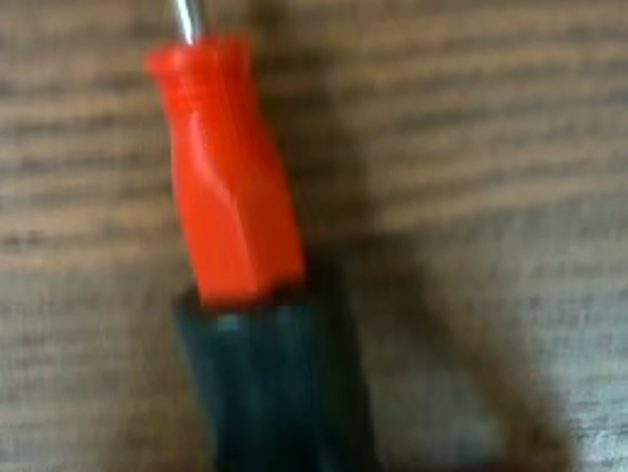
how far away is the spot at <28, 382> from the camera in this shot approximately 9 cm
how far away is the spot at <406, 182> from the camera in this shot approximately 9 cm
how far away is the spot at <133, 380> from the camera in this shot approximately 9 cm
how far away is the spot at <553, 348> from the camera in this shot approximately 10 cm
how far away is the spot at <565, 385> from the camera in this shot approximately 10 cm
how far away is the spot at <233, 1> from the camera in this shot approximately 8 cm
